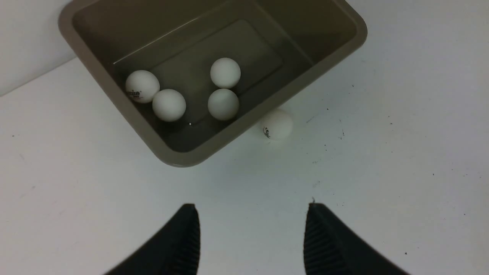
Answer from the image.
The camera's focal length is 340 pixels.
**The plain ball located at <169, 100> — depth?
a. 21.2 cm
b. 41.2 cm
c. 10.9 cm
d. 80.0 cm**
b

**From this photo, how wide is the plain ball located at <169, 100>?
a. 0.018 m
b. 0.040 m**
b

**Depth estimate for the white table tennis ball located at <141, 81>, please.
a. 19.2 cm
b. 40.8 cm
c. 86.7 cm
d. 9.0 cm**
b

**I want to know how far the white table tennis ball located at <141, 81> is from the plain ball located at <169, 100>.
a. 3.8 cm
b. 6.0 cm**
a

